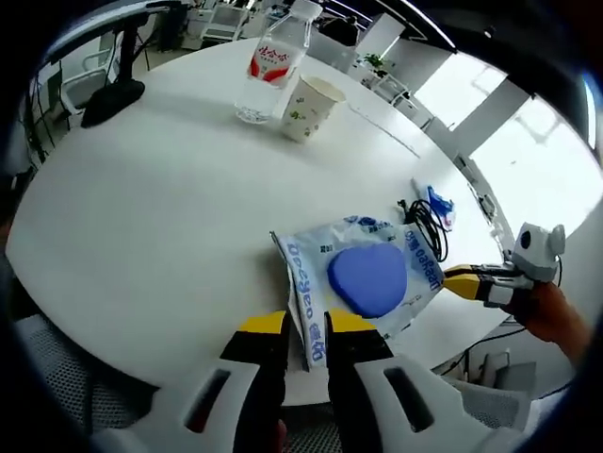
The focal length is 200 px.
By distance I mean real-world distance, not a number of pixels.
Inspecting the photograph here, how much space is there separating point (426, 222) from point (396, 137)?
0.339 metres

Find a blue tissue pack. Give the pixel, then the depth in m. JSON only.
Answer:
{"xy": [438, 203], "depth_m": 0.360}

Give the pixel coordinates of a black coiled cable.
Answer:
[426,222]

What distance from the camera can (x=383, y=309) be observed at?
16.5cm

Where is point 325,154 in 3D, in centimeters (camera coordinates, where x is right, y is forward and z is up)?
(2.5, 26.3, 9.8)

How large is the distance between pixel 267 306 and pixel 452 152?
192.8 cm

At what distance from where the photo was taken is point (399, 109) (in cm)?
264.0

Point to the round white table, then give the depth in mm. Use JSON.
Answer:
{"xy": [141, 208], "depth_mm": 114}

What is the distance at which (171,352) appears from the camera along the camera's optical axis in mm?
82

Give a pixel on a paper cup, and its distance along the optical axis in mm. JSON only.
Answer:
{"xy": [309, 96], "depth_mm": 189}

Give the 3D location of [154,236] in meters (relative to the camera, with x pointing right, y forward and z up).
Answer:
(-0.109, 0.111, -0.008)

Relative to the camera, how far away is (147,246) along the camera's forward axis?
105 mm

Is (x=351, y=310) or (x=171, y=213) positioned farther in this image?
(x=351, y=310)

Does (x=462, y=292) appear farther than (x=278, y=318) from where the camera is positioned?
Yes

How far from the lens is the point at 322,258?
0.168m

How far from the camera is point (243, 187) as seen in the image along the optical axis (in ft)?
0.559

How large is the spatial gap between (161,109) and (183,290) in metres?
0.218

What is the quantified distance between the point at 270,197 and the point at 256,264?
0.066 metres

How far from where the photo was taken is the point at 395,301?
0.576ft

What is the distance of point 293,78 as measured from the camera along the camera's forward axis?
396mm

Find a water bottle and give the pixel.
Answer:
(268, 71)

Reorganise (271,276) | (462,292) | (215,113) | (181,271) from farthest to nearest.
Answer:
(215,113) > (462,292) > (271,276) > (181,271)
